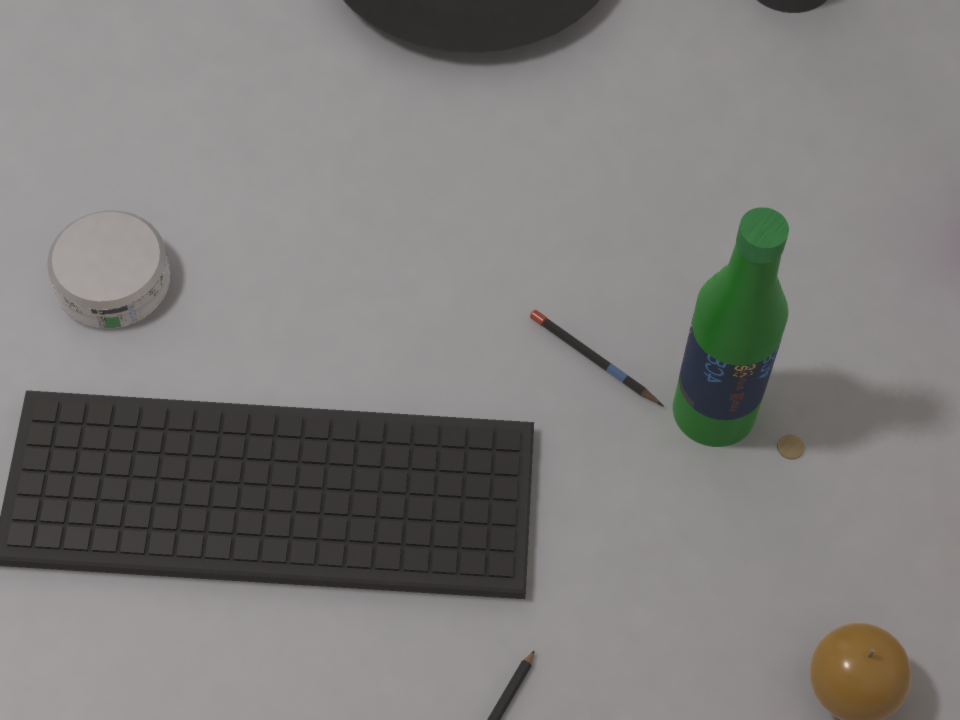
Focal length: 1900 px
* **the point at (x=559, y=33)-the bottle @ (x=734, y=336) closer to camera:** the bottle @ (x=734, y=336)
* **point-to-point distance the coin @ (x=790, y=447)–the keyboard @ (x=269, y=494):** 0.37 meters
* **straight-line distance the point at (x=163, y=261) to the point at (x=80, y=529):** 0.21 meters
